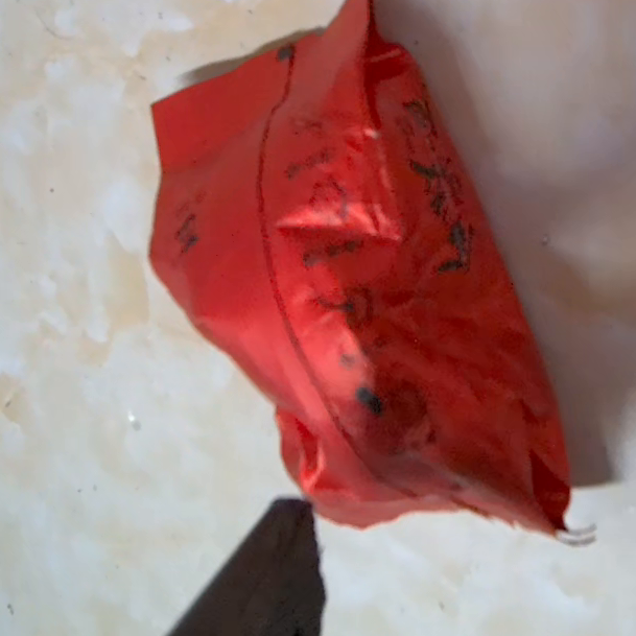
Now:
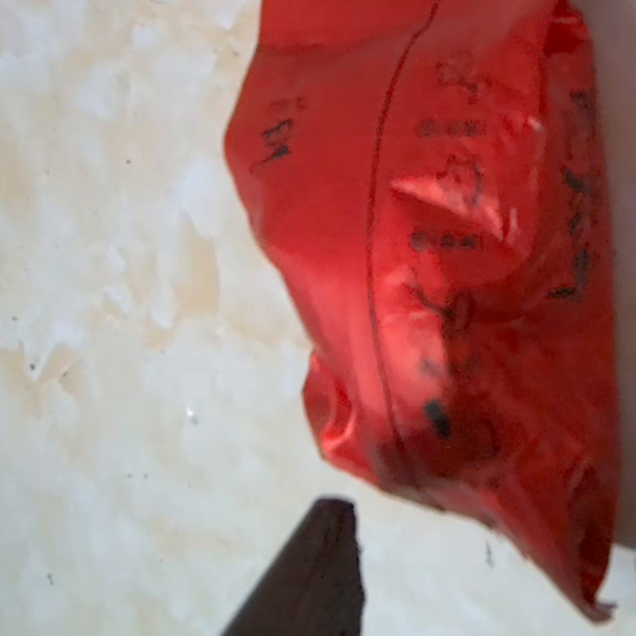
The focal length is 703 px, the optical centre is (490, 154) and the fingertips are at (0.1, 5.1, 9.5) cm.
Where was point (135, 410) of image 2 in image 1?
[79, 426]
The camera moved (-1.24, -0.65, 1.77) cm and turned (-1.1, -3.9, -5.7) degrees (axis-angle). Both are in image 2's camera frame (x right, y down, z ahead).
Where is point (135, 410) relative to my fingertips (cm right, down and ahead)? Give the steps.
Same point in image 1: (79, 426)
Lens distortion: small
With the camera's turn undone = (79, 426) rotated by (1.1, 3.9, 5.7) degrees = (120, 363)
Disparity in y = 363 - 410 = -47 px
Pixels from centre = 363 - 154 = 209 px
Depth = (focal length * move down - pixels from centre * move ahead) / disparity = (703 * (-0.65) - 209 * 1.77) / (-47) = (-456.95 - 369.93) / (-47) = -826.88 / (-47) = 17.6 cm
Right of the camera ≈ -8.9 cm
Down from the camera ≈ 6.0 cm
Offset = (right, down, depth) - fingertips = (-8.9, 6.0, 17.6) - (0.1, 5.1, 9.5) = (-9.0, 0.9, 8.1) cm
Between the fingers? no
